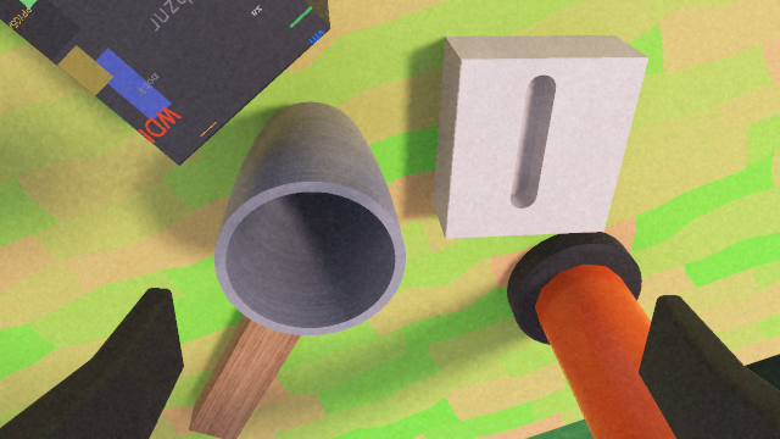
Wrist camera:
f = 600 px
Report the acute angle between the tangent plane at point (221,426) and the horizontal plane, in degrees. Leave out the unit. 0
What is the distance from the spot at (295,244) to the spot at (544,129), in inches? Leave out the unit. 6
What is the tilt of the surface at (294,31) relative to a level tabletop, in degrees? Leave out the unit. 0
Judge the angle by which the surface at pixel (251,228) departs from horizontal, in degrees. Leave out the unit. 85
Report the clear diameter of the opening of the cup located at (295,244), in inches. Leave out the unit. 3
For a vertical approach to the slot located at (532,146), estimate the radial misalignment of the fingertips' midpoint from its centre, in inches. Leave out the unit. 4
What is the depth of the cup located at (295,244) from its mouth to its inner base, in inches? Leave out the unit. 4
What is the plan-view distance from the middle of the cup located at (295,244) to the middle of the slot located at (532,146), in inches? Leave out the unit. 5
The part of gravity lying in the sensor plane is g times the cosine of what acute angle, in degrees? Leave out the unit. 57
